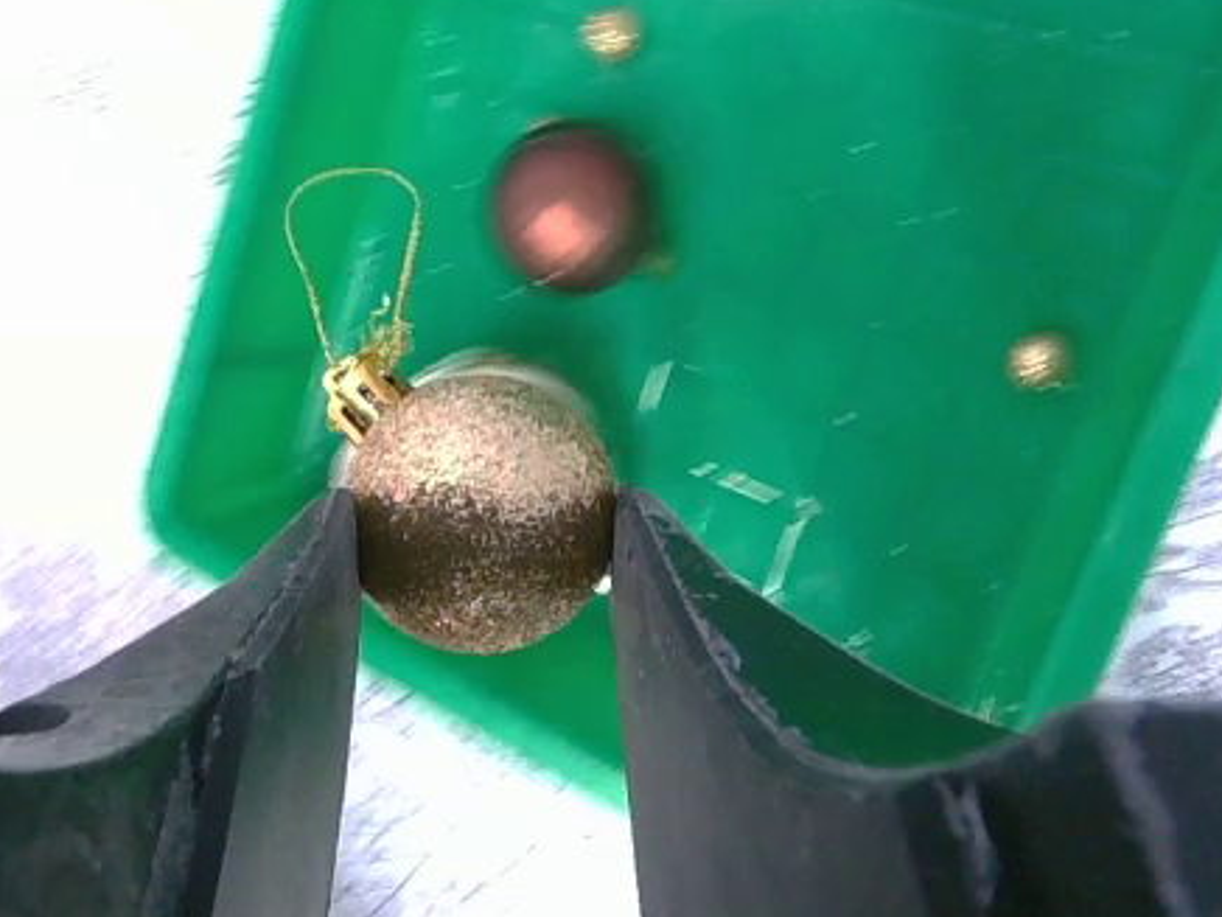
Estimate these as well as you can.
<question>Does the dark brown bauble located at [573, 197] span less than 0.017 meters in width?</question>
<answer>No</answer>
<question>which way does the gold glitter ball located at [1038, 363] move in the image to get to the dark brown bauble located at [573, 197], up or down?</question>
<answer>Up</answer>
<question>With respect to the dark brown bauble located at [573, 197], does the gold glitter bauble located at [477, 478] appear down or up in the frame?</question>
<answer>Down</answer>
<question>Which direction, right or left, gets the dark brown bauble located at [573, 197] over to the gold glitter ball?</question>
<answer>Right</answer>
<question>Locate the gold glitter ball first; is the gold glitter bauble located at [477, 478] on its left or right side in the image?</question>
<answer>Left</answer>
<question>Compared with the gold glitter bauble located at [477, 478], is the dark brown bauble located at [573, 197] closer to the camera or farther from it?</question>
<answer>Farther</answer>
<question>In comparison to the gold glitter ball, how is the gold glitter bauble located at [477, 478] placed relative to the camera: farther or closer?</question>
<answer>Closer</answer>
